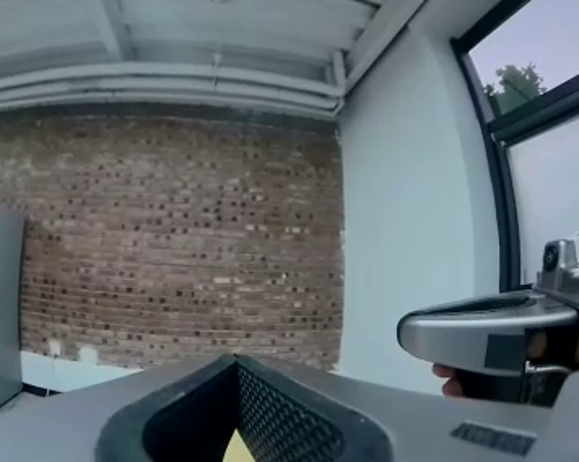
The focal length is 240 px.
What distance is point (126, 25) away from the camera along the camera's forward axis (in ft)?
3.902

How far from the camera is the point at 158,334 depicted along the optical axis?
1487mm

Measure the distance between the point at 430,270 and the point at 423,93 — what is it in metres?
0.972

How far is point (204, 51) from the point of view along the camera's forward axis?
63.35 inches

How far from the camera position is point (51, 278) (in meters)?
1.239

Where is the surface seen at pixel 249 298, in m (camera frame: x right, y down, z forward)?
(-0.281, 0.497, 1.745)

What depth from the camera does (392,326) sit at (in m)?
1.459

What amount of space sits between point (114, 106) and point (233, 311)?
191.5 centimetres

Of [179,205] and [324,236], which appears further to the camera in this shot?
[324,236]

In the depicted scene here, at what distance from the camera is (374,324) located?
161.5 centimetres

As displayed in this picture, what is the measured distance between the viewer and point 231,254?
68.44 inches

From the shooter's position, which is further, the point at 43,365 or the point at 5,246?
the point at 43,365

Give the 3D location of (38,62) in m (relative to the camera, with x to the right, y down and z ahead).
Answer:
(-2.038, -1.511, 1.153)

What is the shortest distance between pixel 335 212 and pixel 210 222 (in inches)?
40.15

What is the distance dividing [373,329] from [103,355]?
1.925 metres

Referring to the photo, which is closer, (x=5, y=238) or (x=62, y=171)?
(x=5, y=238)

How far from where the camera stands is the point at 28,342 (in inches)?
43.06

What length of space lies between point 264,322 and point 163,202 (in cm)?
116.9

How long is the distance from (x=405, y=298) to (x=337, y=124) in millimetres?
1592

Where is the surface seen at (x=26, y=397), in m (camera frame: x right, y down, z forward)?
(-1.868, 1.292, 0.942)

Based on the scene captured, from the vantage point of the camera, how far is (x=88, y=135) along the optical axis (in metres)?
1.450
